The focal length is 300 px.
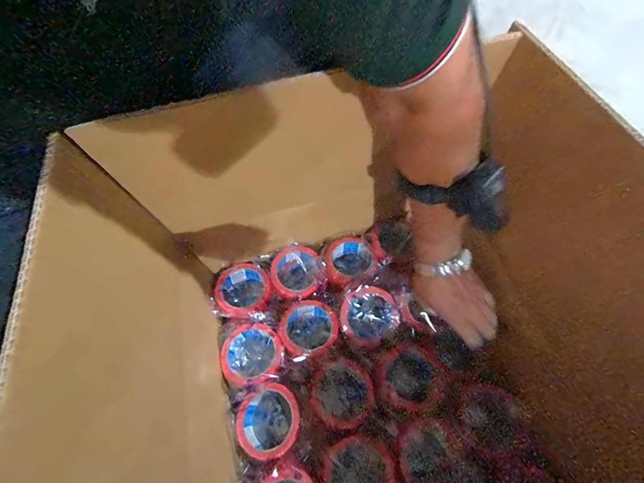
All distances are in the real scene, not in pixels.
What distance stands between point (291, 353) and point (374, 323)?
14.5cm

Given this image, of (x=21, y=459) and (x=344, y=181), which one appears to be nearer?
(x=21, y=459)

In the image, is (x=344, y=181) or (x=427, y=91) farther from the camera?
(x=344, y=181)

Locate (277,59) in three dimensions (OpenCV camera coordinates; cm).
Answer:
(-3.8, -15.3, 25.2)

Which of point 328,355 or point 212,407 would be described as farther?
point 328,355

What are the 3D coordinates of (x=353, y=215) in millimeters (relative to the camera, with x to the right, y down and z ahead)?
(60, -48, 568)

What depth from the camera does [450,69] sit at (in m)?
0.224

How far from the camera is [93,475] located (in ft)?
0.787

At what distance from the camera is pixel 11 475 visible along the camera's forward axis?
0.630 feet

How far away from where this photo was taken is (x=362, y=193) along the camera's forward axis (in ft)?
1.814

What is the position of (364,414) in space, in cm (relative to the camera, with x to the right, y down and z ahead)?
(6.5, 26.6, 46.2)

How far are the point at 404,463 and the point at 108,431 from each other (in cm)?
37.8

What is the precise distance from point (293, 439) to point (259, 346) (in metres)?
0.145

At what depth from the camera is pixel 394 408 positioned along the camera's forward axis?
0.461 metres

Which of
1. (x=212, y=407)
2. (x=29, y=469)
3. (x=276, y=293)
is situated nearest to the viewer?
(x=29, y=469)

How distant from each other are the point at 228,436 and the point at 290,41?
497 millimetres

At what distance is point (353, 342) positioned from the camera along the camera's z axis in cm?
49.8

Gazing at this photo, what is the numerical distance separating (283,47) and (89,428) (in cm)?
36.4

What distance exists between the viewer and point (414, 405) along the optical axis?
1.499 ft

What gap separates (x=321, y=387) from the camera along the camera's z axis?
47.3 cm

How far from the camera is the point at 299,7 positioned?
218 millimetres

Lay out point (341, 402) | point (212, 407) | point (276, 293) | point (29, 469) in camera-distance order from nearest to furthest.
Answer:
1. point (29, 469)
2. point (212, 407)
3. point (341, 402)
4. point (276, 293)

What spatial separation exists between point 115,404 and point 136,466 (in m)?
0.060
